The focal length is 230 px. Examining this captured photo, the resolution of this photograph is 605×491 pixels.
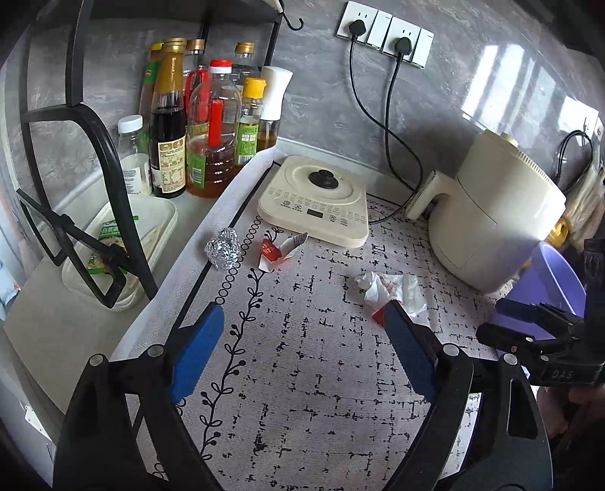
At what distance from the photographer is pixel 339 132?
1.446ft

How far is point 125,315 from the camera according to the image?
183mm

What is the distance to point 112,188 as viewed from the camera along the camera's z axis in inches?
3.92

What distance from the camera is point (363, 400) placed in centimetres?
18.9

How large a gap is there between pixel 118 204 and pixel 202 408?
0.17 m

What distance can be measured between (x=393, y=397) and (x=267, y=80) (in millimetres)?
487

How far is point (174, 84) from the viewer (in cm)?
22.1

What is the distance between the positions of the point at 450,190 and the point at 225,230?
0.38 metres

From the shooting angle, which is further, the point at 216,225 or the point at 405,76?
the point at 405,76

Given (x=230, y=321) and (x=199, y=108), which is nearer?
(x=230, y=321)

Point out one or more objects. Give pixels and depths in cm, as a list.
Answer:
- foil ball (223,250): 24.1 cm
- torn red-and-white packet (273,252): 27.3 cm
- cream air fryer (496,212): 25.9 cm
- black rack (112,162): 9.1 cm
- cream induction cooker (317,200): 36.7 cm
- patterned mat (302,378): 19.5 cm

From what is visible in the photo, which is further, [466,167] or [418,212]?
[418,212]

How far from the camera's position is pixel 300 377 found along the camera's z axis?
0.641 ft

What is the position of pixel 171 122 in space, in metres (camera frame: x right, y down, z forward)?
(-0.180, -0.165, 0.252)

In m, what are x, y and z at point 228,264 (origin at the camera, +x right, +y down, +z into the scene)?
(-0.084, 0.025, 0.257)

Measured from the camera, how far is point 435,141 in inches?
15.90

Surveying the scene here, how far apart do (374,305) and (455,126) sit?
1.346 ft

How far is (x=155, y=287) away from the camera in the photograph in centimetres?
17.8
